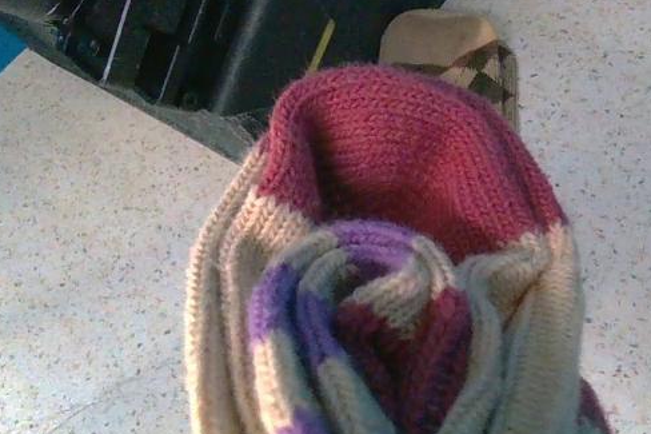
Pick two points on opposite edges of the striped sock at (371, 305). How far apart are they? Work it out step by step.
True size ≈ 5.3 cm
Edge pixels: (187, 305), (583, 305)
Size in pixels = 583 - 187 = 396 px
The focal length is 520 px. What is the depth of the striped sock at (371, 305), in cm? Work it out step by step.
Depth = focal length * true size / size in pixels = 520 * 5.3 / 396 = 7.0 cm
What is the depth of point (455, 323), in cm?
6.9
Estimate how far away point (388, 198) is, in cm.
9.1
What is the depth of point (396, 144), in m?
0.09
